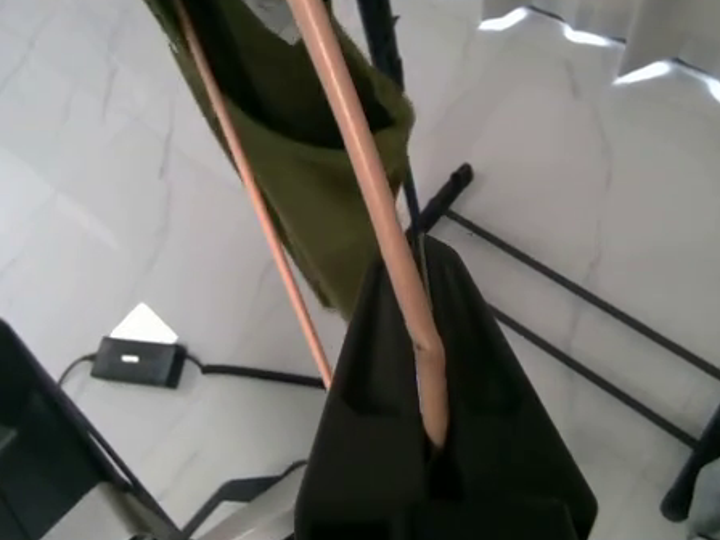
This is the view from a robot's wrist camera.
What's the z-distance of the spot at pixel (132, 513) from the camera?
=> 380 millimetres
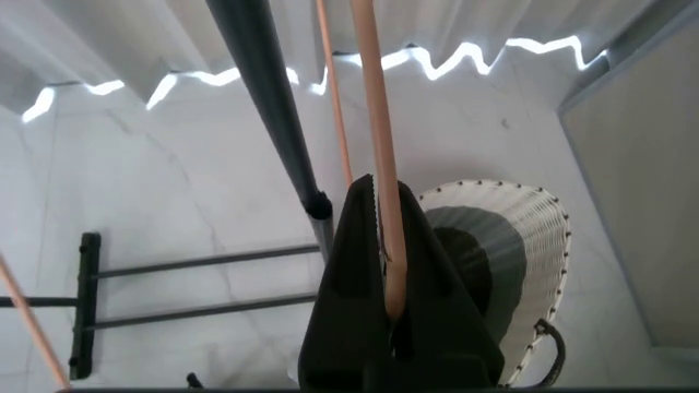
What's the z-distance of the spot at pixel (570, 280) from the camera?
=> 1058 millimetres
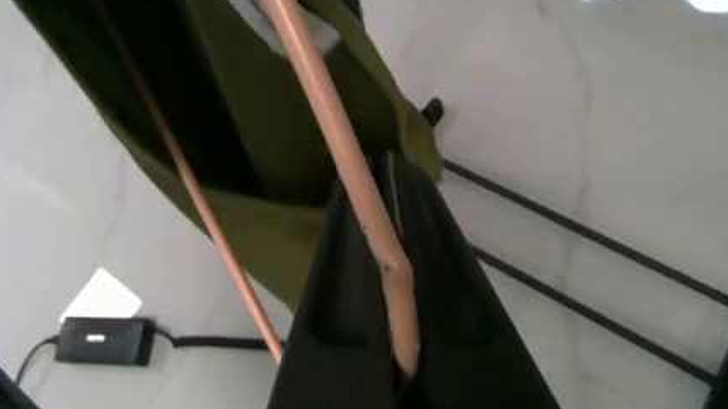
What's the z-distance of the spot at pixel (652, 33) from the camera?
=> 1246 millimetres
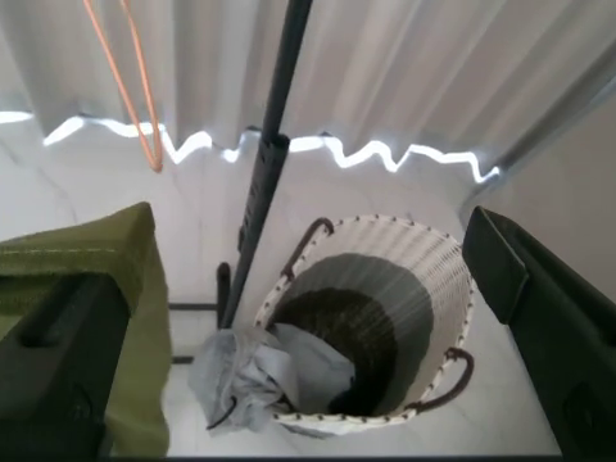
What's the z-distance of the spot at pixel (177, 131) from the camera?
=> 1282 millimetres
